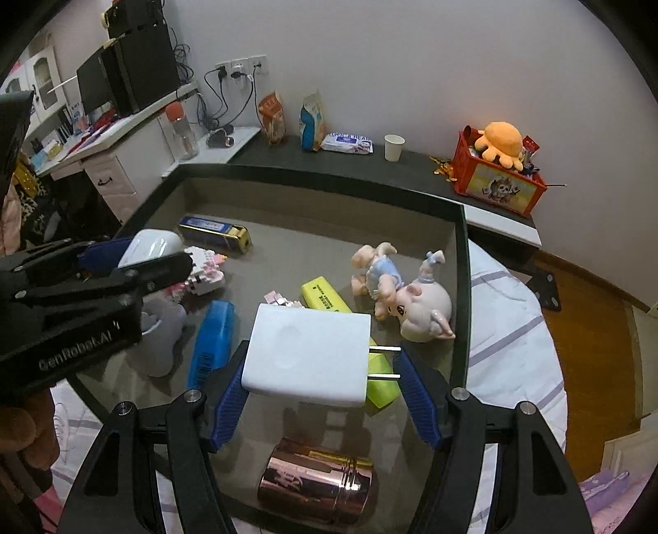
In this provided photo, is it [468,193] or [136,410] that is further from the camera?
[468,193]

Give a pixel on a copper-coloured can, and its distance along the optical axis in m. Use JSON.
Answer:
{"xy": [316, 484], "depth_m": 0.092}

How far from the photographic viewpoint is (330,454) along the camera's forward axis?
107 mm

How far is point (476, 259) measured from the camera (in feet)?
0.698

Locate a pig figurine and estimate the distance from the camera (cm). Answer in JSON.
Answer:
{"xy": [411, 304], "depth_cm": 14.4}

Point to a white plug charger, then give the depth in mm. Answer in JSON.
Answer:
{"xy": [306, 357], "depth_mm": 96}

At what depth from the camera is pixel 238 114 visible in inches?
36.19

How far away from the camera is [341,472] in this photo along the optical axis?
9.7 centimetres

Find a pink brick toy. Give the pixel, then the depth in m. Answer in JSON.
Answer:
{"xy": [204, 272], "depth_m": 0.177}

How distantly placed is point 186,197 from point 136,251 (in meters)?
0.141

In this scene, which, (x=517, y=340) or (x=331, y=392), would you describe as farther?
(x=517, y=340)

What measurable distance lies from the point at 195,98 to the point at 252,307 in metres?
1.200

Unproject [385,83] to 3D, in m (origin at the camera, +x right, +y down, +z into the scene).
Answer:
(0.220, -0.718, 0.689)

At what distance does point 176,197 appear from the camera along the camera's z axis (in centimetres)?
22.8

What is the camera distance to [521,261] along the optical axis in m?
0.731

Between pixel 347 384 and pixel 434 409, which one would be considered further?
pixel 347 384

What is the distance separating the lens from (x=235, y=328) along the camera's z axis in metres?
0.182

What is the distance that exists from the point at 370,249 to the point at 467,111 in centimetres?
93.0

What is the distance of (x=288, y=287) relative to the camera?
0.656ft

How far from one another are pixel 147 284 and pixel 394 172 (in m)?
0.864

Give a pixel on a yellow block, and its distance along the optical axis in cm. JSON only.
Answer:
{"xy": [324, 295], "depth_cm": 18.1}

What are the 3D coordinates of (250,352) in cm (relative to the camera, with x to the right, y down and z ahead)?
(-3.0, 2.9, 9.7)
